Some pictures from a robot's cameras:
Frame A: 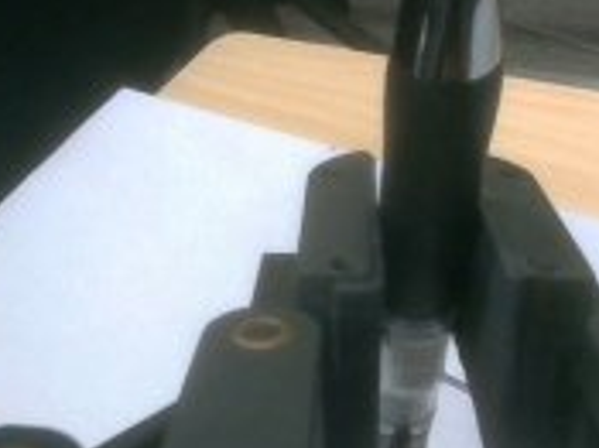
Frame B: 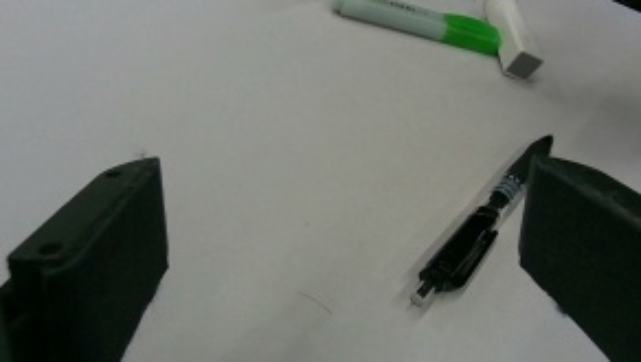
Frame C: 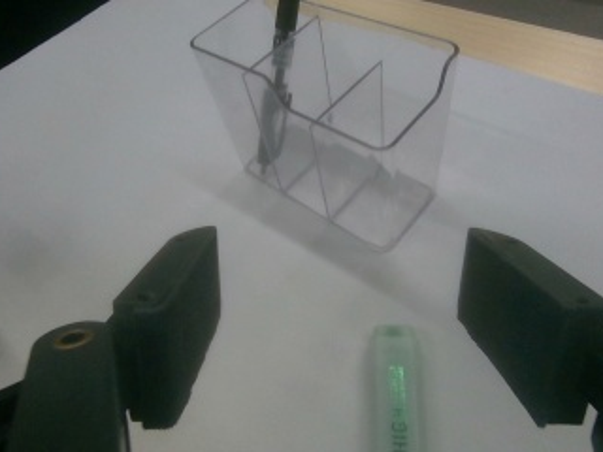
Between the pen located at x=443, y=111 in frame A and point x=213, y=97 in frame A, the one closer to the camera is the pen located at x=443, y=111 in frame A.
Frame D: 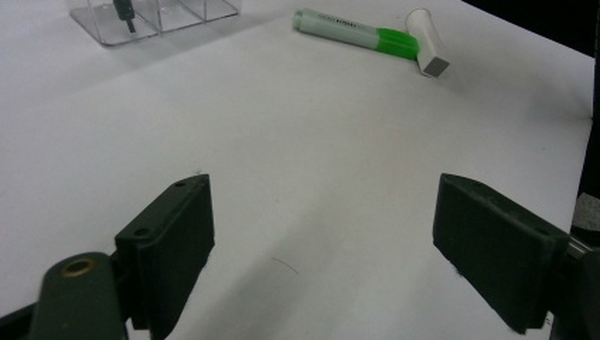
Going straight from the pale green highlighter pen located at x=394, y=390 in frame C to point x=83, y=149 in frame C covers 0.31 meters.
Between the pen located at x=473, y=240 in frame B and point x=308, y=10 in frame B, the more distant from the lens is point x=308, y=10 in frame B.
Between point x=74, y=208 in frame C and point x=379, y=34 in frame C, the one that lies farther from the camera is point x=74, y=208 in frame C.
